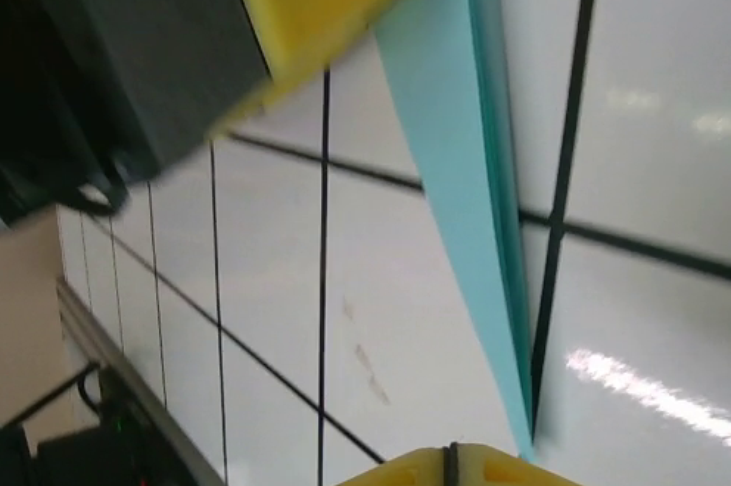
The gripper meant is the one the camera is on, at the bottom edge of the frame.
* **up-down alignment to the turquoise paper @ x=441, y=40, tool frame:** up by 5.7 cm
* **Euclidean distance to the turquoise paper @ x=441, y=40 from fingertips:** 11.0 cm
